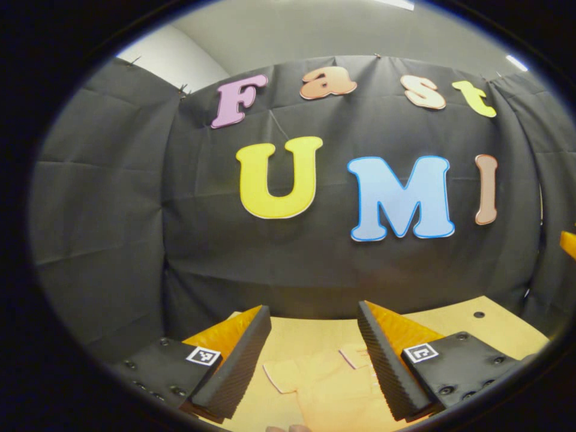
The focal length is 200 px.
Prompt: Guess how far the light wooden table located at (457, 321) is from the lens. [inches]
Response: 16.5

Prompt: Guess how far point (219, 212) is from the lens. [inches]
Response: 33.8

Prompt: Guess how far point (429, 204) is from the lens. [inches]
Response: 23.4

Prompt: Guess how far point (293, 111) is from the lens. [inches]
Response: 32.2

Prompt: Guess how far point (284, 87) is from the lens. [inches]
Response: 33.8

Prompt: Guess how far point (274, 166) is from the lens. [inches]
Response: 32.3

